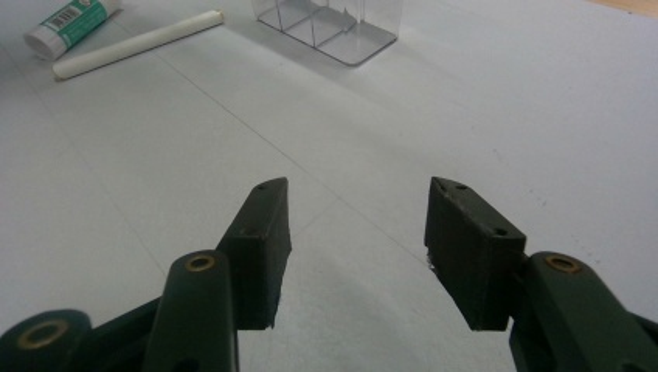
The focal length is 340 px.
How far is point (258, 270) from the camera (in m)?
0.07
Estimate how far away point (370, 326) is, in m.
0.15
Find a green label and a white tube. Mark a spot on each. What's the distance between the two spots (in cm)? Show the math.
Green label: pixel (81, 16), depth ≈ 30.3 cm
White tube: pixel (124, 50), depth ≈ 28.2 cm
Offset in the image plane ≈ 6.6 cm
Depth offset = 30.3 - 28.2 = 2.1 cm
Total distance = √(offset in the image plane² + depth offset²) = √(6.6² + 2.1²) = 6.9 cm
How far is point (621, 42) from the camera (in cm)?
25.7
